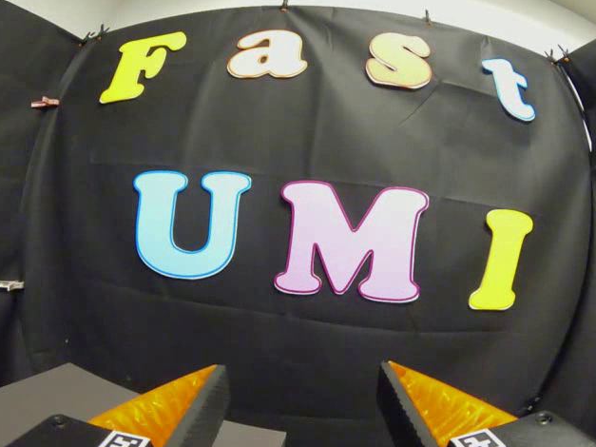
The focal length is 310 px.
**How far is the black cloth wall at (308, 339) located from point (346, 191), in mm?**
360 mm

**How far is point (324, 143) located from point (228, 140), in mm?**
202 mm

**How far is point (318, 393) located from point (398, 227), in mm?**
454 mm

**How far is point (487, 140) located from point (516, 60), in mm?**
348 mm

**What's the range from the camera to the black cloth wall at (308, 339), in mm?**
616 mm

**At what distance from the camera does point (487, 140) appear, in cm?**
59.5 cm

